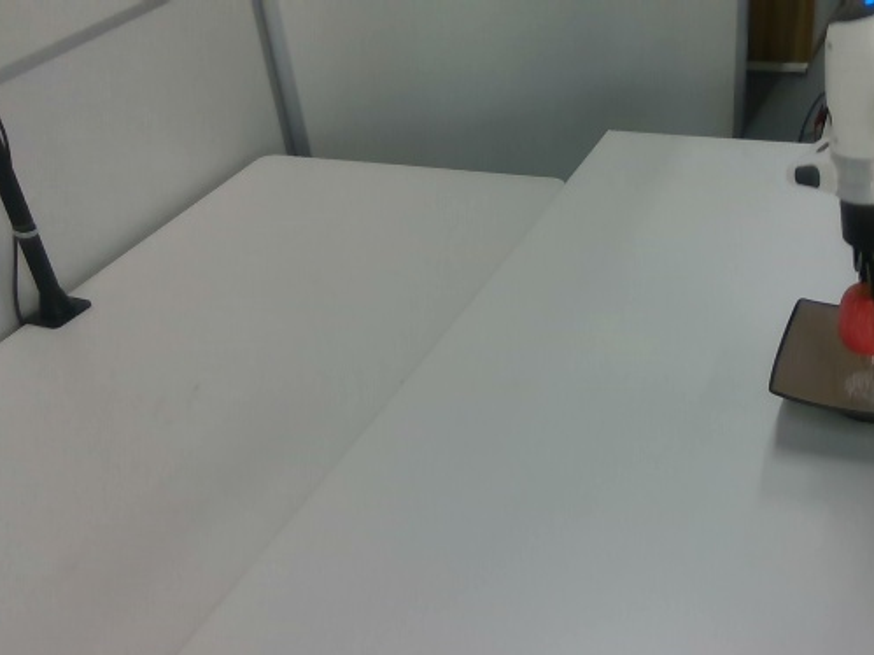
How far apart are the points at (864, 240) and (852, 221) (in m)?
0.02
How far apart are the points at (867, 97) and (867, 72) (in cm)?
2.2
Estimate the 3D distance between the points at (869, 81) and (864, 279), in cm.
26.4
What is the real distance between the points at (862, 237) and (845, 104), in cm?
14.2
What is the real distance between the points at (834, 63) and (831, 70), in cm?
0.9
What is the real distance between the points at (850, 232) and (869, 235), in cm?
2.2
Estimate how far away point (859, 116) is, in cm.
97.4
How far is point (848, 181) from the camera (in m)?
1.02
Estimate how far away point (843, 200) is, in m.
1.07
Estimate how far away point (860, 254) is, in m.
1.11
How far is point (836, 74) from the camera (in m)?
0.97
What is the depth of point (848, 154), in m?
1.01
